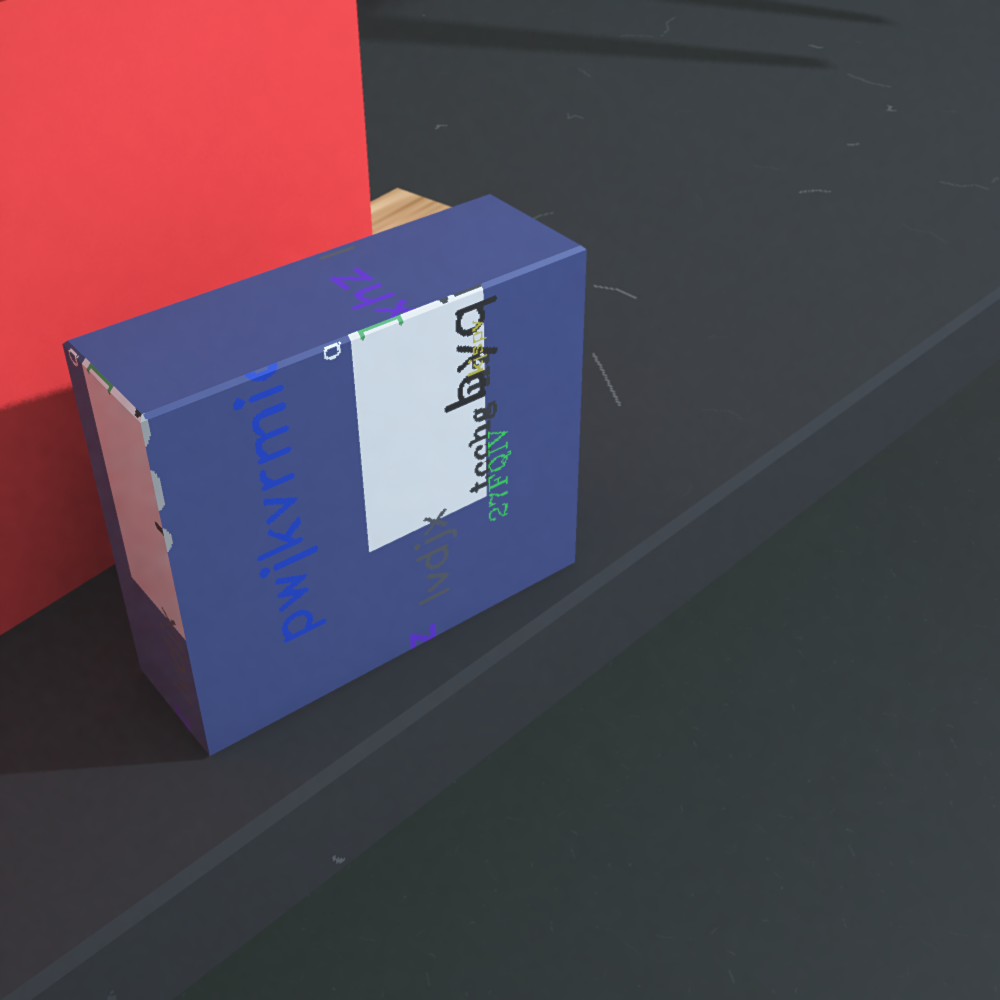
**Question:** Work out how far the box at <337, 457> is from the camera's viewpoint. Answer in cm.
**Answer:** 23.6 cm

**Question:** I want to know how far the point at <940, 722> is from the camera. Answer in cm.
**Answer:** 123.2 cm

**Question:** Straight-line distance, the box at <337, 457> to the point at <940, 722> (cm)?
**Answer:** 110.6 cm

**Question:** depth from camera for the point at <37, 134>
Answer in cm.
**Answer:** 24.1 cm

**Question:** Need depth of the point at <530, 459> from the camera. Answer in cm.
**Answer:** 26.9 cm

